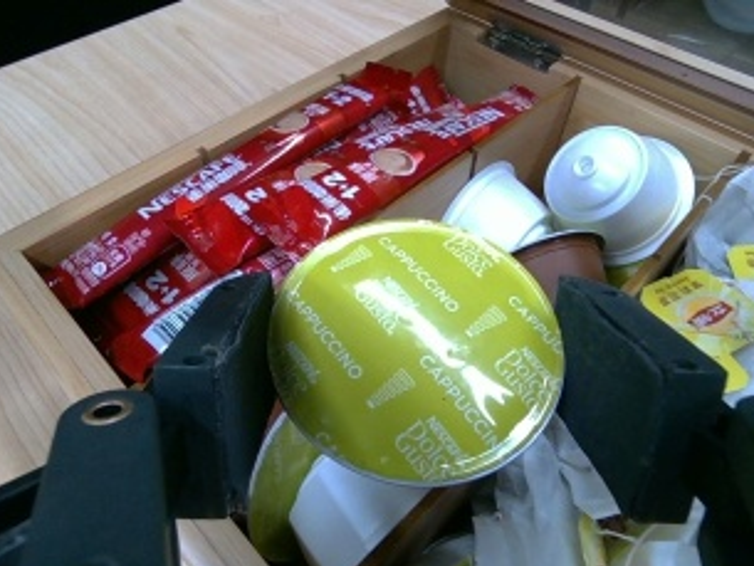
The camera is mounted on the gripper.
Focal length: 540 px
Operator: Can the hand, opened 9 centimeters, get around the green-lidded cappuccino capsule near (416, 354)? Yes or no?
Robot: Yes.
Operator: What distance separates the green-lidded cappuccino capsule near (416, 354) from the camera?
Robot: About 3.1 inches.
